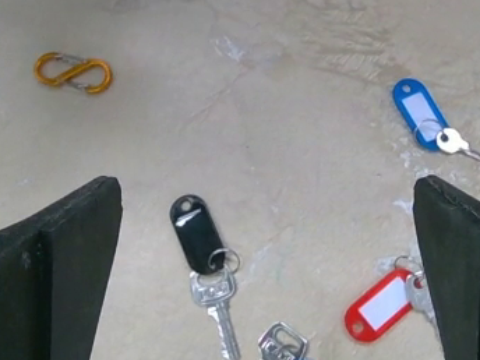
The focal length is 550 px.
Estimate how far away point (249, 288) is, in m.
0.309
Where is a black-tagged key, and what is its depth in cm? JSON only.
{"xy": [191, 219], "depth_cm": 31.9}
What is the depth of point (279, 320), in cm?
30.2
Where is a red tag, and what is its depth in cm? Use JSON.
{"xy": [383, 304], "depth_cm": 29.9}
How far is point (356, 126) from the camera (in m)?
0.335
